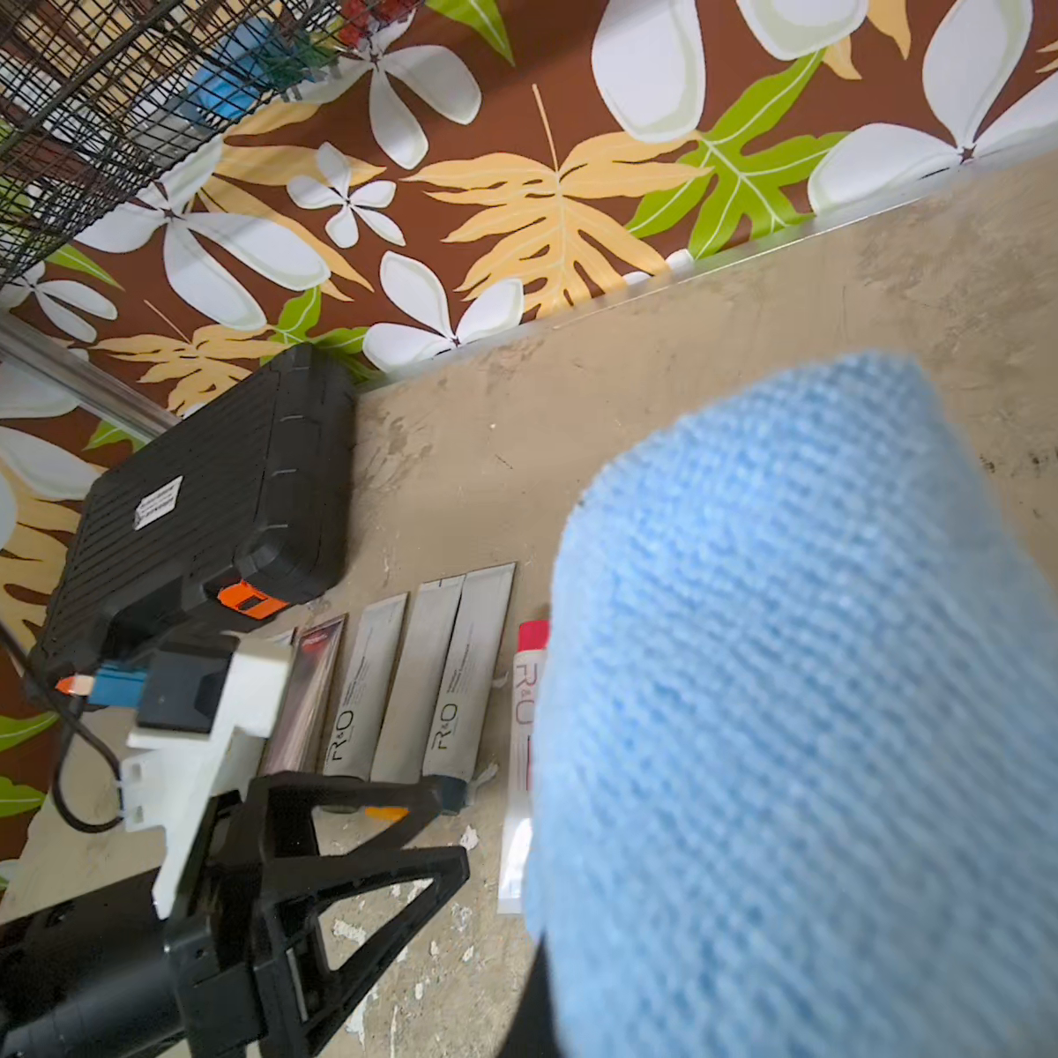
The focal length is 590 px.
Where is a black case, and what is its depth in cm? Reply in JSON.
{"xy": [250, 538], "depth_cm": 51.5}
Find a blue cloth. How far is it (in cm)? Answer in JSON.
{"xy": [791, 578], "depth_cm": 5.3}
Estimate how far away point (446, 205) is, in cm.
53.3
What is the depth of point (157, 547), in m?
0.590
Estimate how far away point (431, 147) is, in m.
0.489
